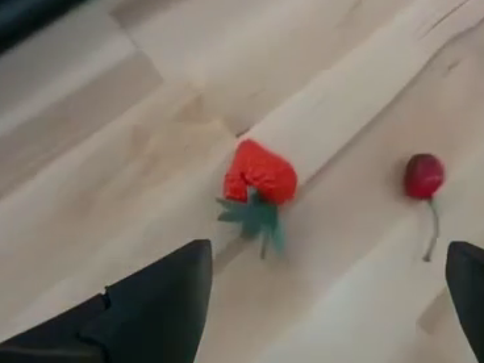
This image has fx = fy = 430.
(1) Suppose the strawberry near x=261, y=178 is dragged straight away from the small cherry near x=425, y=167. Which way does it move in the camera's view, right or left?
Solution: Left.
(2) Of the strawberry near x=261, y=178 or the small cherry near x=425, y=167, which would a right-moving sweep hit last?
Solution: The small cherry.
